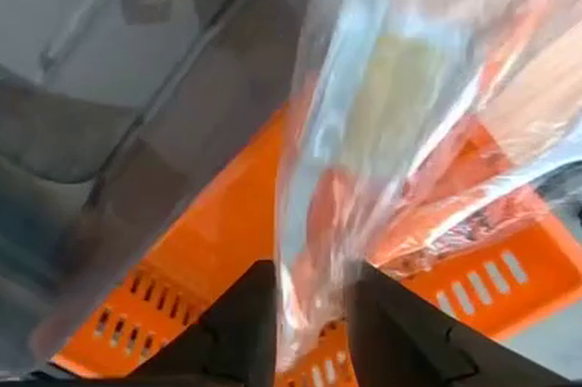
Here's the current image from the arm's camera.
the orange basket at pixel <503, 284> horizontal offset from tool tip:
7.3 centimeters to the right
